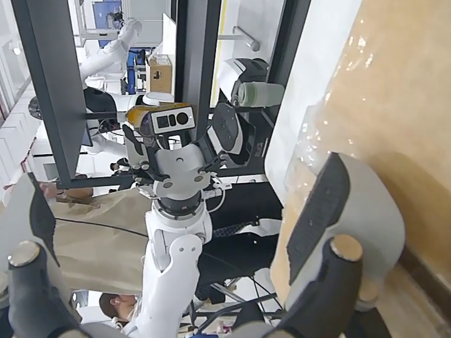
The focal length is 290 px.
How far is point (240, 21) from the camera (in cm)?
205.0
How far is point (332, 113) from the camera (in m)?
0.122
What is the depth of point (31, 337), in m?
0.061
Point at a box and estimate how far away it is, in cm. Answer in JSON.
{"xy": [158, 67], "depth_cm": 167.4}
